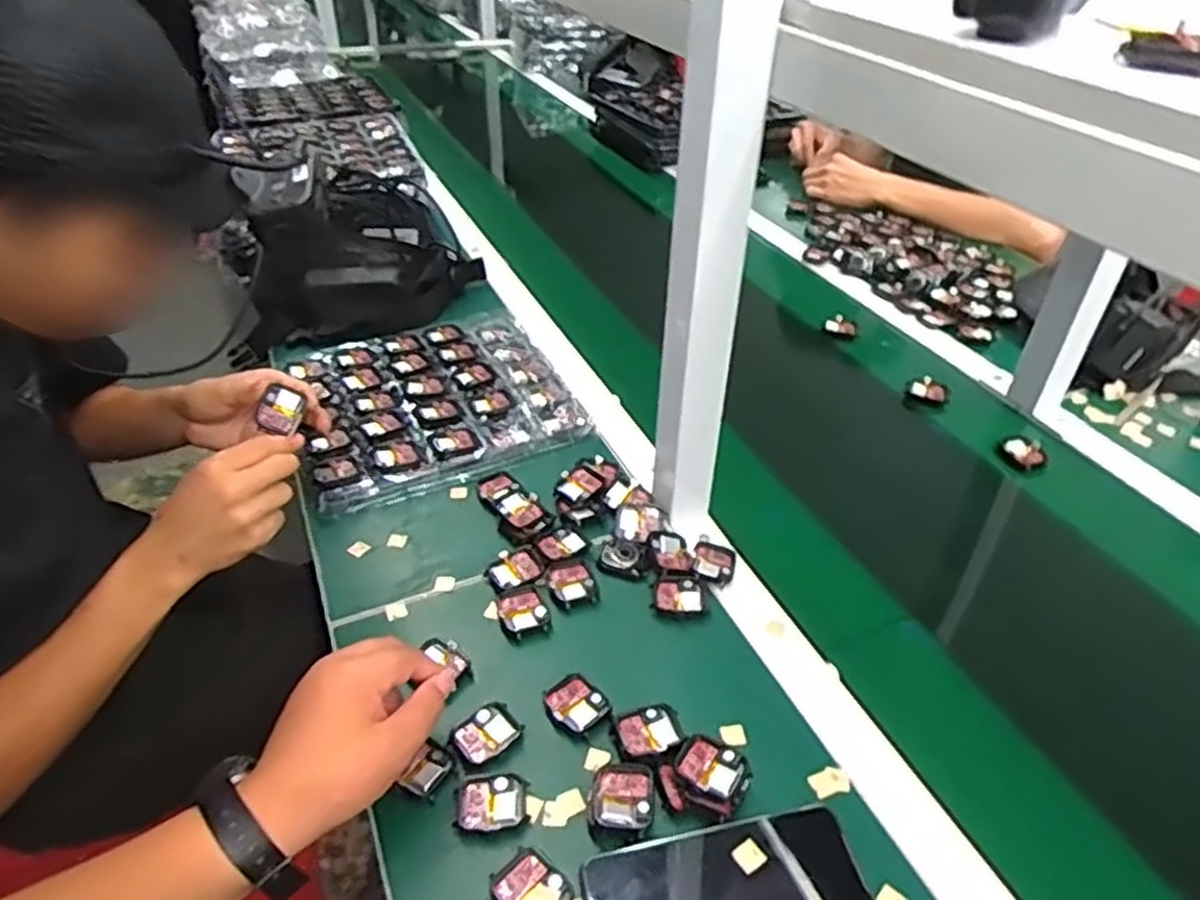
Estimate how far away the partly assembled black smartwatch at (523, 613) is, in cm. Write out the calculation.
Endpoints: (498, 622), (547, 606)
Real size ≈ 4.1 cm
Size in pixels = √((547 − 498)² + (622 − 606)²) = 52 px
Focal length ≈ 780 px
Distance from the camera = focal length × real size / size in pixels = 780 × 4.1 / 52 = 61.5 cm
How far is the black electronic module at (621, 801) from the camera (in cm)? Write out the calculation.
Endpoints: (625, 763), (625, 841)
Real size ≈ 5.0 cm
Size in pixels = 841 − 763 = 78 px
Distance from the camera = focal length × real size / size in pixels = 780 × 5.0 / 78 = 50.0 cm
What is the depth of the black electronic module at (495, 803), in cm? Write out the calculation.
Endpoints: (456, 805), (526, 805)
Real size ≈ 4.6 cm
Size in pixels = 526 − 456 = 70 px
Distance from the camera = focal length × real size / size in pixels = 780 × 4.6 / 70 = 51.3 cm
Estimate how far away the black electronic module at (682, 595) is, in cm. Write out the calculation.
Endpoints: (652, 597), (705, 597)
Real size ≈ 4.3 cm
Size in pixels = 705 − 652 = 53 px
Distance from the camera = focal length × real size / size in pixels = 780 × 4.3 / 53 = 63.3 cm
